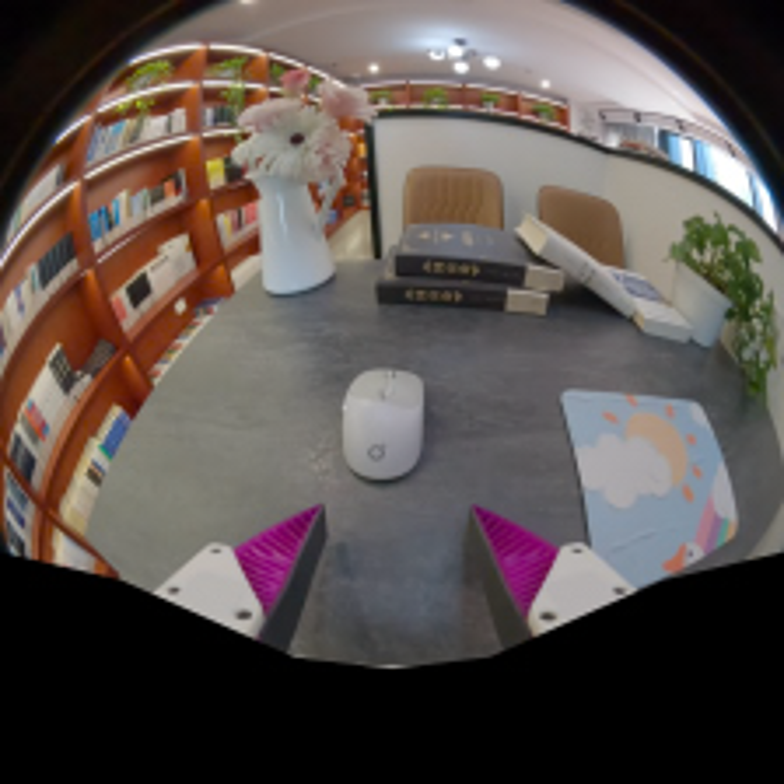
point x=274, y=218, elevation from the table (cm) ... 12.5
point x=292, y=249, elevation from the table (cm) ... 7.0
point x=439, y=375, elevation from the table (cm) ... 0.0
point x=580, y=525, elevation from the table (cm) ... 0.0
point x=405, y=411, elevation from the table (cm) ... 3.7
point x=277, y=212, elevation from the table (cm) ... 13.3
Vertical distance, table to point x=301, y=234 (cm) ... 9.0
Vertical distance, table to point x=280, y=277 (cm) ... 3.1
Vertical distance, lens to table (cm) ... 20.5
